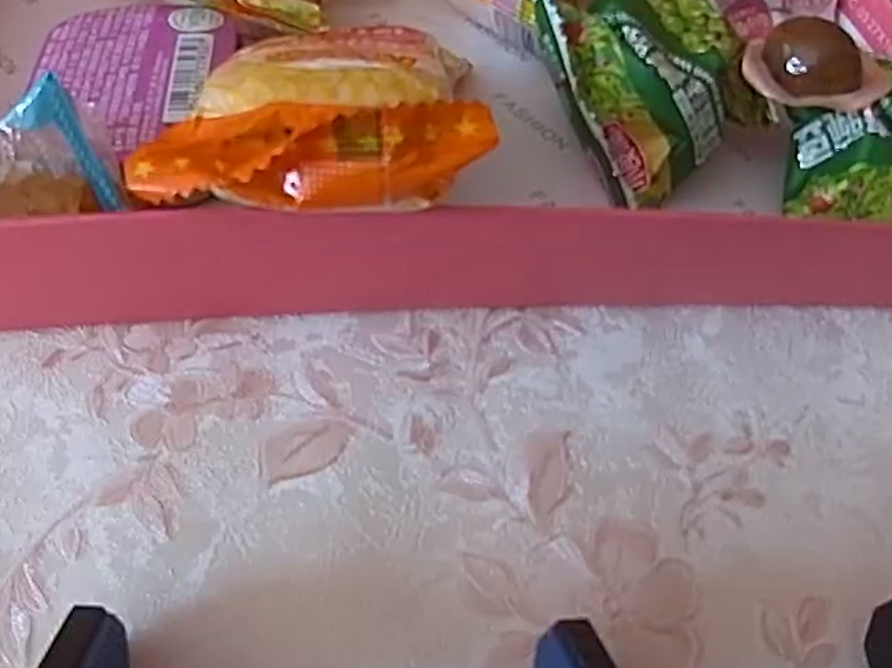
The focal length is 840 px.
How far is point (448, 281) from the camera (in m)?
0.150
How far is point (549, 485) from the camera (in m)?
0.142
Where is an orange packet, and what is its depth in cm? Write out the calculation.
Position in the image: (287, 154)
Edge pixels: (129, 158), (484, 155)
Apparent size = sqrt((484 - 129)**2 + (158 - 155)**2) = 355 px
True size ~ 5.1 cm
Distance from the camera = focal length * true size / apparent size = 840 * 5.1 / 355 = 12.1 cm
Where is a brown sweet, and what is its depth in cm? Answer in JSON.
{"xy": [807, 55], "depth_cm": 15.7}
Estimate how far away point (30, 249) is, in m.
0.134
